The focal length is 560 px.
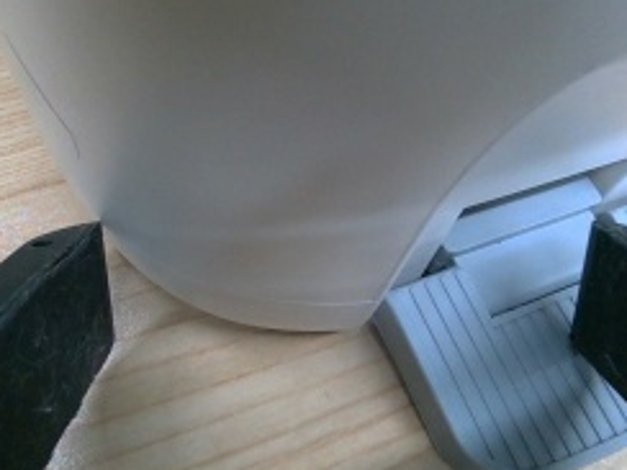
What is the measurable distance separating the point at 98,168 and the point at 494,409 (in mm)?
77

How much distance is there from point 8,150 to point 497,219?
0.107 m

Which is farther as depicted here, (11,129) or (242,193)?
(11,129)

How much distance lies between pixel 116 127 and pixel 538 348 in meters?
0.074

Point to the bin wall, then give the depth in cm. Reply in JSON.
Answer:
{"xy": [319, 106], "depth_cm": 5.8}

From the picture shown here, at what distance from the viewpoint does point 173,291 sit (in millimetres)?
107

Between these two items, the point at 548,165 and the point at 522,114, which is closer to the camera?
the point at 522,114

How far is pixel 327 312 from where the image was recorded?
0.338ft

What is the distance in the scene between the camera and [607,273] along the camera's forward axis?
0.086 meters

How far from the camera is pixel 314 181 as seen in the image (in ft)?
0.227

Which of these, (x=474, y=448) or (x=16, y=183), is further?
(x=16, y=183)

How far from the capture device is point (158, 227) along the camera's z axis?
0.086 m

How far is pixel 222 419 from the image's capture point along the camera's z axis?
102 millimetres

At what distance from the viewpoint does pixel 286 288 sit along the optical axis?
9.4cm

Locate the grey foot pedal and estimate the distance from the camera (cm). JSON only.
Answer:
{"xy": [512, 376], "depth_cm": 9.2}

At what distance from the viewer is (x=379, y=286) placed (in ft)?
0.325

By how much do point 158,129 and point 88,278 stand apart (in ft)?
0.100

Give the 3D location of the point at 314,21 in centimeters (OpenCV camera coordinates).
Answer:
(0.0, -1.9, 4.8)

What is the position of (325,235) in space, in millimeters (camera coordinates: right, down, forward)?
(2, 0, 80)
